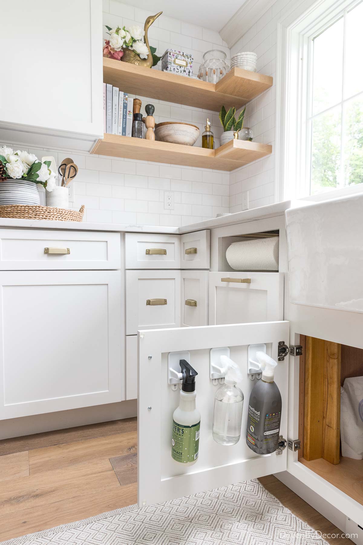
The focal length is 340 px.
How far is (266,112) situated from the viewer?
6.74 feet

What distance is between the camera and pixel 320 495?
930 millimetres

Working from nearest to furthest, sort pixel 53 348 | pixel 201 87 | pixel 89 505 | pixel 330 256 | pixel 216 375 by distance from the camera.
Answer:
pixel 330 256 → pixel 216 375 → pixel 89 505 → pixel 53 348 → pixel 201 87

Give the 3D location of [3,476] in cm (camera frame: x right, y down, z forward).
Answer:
(-64, 73, 124)

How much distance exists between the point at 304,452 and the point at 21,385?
1.13 metres

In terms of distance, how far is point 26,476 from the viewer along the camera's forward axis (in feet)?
4.07

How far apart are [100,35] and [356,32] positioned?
48.4 inches

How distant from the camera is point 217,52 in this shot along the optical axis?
2.19 meters

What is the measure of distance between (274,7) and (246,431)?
2219mm

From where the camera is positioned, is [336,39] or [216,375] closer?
[216,375]

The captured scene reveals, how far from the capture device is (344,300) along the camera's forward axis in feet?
2.34

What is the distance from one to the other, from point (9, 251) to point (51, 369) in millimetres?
536

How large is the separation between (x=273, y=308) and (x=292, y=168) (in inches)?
44.4

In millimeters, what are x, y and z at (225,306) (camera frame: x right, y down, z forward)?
(182, 140, 1414)

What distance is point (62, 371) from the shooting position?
1.53m

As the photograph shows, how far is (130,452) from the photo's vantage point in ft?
4.61

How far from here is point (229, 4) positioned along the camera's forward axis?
6.81 feet

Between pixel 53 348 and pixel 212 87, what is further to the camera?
pixel 212 87

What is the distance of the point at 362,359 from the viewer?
1176 millimetres

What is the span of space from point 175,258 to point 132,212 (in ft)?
1.91

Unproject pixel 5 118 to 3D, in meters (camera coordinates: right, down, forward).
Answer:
(-0.81, -0.71, 1.59)

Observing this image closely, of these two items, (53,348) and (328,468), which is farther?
(53,348)

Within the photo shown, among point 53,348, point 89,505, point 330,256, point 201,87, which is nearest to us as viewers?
point 330,256
